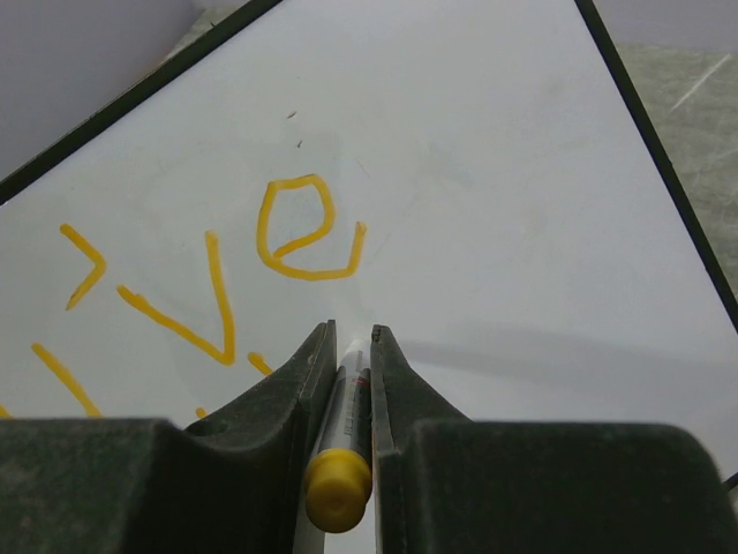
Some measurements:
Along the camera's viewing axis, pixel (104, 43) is 641 mm out.
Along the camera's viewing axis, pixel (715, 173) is 338 mm out.
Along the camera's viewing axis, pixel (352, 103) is 179 mm out.
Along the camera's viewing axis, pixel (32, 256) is 177 mm out.
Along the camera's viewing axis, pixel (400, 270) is 195 mm out.
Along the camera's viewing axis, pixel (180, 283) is 186 mm out.
